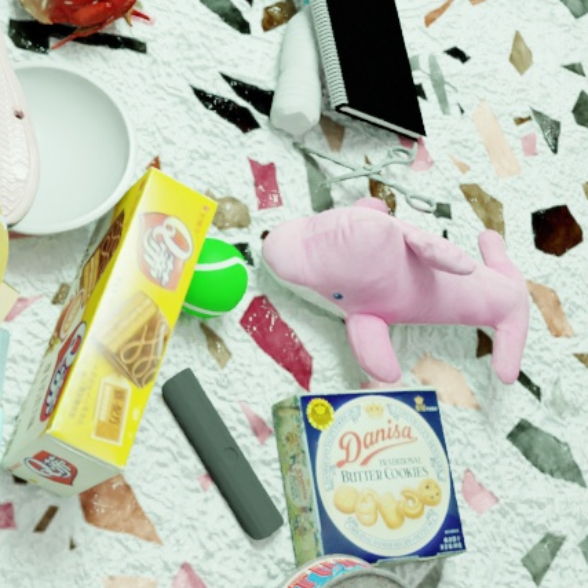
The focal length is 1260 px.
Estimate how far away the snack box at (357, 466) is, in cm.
104.5
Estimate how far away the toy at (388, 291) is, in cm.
108.0
